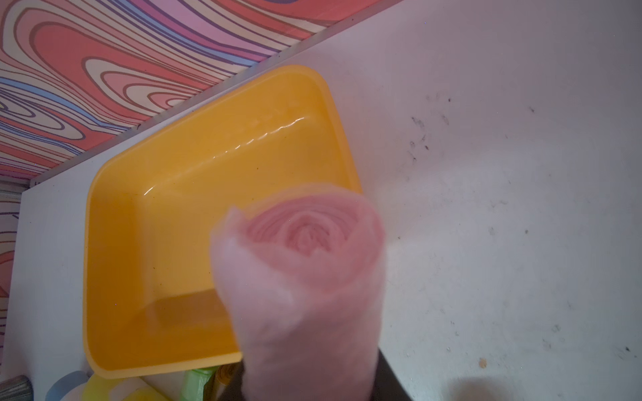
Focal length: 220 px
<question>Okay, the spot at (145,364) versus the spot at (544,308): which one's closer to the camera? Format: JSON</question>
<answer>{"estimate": "spot at (544,308)"}</answer>
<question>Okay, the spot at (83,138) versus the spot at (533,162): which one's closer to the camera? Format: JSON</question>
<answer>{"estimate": "spot at (533,162)"}</answer>
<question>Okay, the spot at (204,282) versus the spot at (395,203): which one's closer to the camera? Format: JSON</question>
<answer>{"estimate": "spot at (395,203)"}</answer>
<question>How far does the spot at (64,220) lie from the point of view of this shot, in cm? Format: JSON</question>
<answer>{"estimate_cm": 44.4}</answer>
